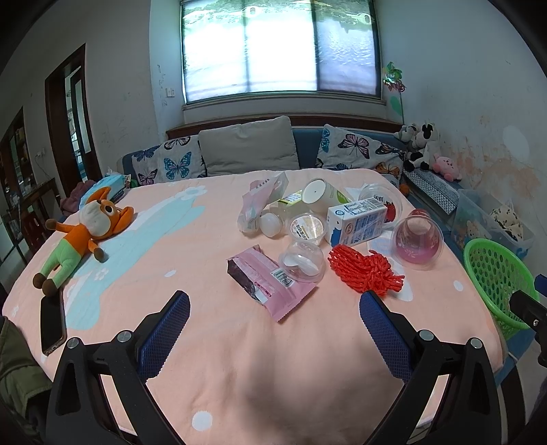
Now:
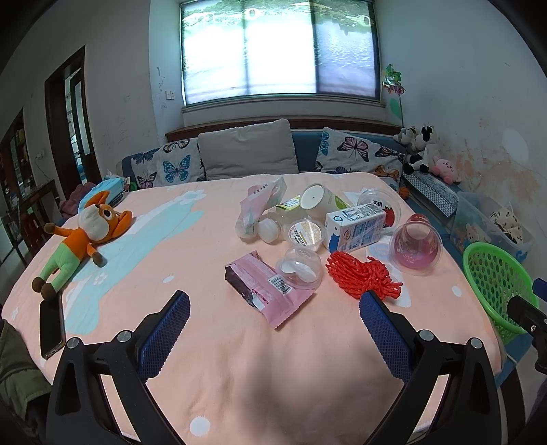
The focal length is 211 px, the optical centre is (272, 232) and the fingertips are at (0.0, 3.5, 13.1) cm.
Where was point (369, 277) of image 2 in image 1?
[372, 270]
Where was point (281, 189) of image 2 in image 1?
[283, 184]
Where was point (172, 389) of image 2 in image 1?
[174, 384]
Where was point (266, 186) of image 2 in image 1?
[268, 180]
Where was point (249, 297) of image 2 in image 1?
[251, 291]
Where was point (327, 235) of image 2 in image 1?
[329, 229]
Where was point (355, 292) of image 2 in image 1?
[357, 285]
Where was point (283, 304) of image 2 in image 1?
[286, 297]
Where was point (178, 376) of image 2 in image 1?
[181, 370]
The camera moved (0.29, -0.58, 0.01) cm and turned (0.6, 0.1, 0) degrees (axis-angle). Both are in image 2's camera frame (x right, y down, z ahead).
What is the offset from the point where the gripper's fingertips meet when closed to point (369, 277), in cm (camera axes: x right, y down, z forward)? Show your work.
Match in image 1: (372, 270)
Lens distortion: small
With the camera's turn undone = (372, 270) rotated by (-0.6, -0.1, 0) degrees = (372, 272)
Shift in y = 272 - 277 = -5 px, too small to triangulate
Estimated depth ≈ 24.5 cm
Right of the camera ≈ 12.4 cm
Down from the camera ≈ 5.6 cm
From the fingertips = (right, down, depth) - fingertips = (12.4, 5.6, 24.5) - (0.0, 3.5, 13.1) = (12.4, 2.1, 11.4) cm
Between the fingers? no
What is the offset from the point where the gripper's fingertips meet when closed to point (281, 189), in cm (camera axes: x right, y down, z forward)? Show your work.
Match in image 1: (283, 184)
Lens distortion: small
With the camera's turn undone = (283, 184) rotated by (-0.6, -0.1, 0) degrees = (283, 186)
Shift in y = 186 - 189 = -3 px, too small to triangulate
Estimated depth ≈ 37.0 cm
Right of the camera ≈ 1.6 cm
Down from the camera ≈ -7.7 cm
From the fingertips = (right, down, depth) - fingertips = (1.6, -7.7, 37.0) - (0.0, 3.5, 13.1) = (1.6, -11.2, 23.9) cm
Between the fingers? no
